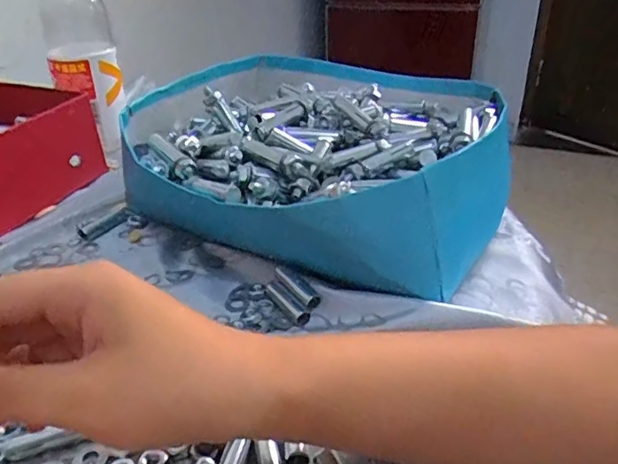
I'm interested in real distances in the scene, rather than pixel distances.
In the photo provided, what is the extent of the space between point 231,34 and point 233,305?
141.7cm

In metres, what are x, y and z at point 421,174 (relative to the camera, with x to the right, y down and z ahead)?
(0.065, -0.033, 0.311)

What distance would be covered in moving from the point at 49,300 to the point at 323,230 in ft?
0.535

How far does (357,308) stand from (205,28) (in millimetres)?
1457

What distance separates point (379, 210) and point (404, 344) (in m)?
0.098

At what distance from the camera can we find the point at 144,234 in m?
0.432

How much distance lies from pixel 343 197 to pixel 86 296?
0.153 meters

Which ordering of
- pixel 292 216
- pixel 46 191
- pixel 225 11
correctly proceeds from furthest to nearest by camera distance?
pixel 225 11 > pixel 46 191 > pixel 292 216

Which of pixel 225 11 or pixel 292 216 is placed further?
pixel 225 11

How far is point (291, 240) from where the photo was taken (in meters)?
0.338

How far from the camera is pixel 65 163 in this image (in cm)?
48.7

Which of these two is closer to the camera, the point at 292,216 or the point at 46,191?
the point at 292,216

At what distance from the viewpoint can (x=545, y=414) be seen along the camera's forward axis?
0.233 metres

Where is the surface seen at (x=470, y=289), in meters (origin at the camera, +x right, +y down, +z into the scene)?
(0.110, 0.039, 0.370)

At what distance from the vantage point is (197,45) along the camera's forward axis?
5.386 feet

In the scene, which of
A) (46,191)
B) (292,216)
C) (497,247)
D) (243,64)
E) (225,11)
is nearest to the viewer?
(292,216)

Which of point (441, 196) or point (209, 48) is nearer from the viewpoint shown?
point (441, 196)

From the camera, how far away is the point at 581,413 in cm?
23.3

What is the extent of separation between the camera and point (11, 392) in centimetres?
18.4

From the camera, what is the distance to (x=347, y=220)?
0.312 meters

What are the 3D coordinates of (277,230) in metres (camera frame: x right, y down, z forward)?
(-0.019, -0.001, 0.333)

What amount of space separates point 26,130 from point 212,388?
35.9 cm

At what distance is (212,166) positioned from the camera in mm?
361
